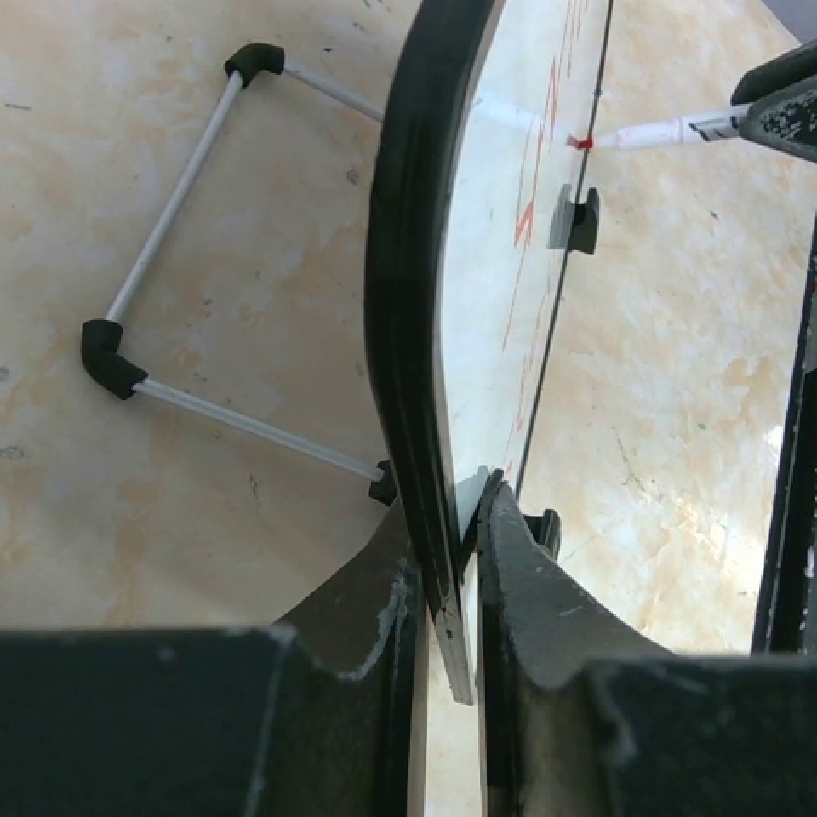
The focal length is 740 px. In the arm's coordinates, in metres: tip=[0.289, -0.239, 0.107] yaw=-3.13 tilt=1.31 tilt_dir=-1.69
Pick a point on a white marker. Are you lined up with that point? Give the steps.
White marker: at (712, 126)
Where the gripper would land, going straight down: (302, 583)
Offset right in the image ≈ 0.093 m
Offset up in the image ≈ 0.138 m
Image right, in the arm's axes = (cos(yaw), sin(yaw)) = (cos(-3.13), sin(-3.13)) = (-1.000, -0.012)
Image up, in the arm's axes = (-sin(yaw), cos(yaw)) = (0.012, -1.000)
Move = offset right × image right + offset up × image up = 0.093 × (-1.000, -0.012) + 0.138 × (0.012, -1.000) = (-0.091, -0.139) m
New position = tip + move = (0.289, -0.239) + (-0.091, -0.139) = (0.198, -0.378) m
Distance to move = √((-0.091)² + (-0.139)²) = 0.166 m
Lined up (within 0.02 m)? 0.166 ≥ 0.02, so no
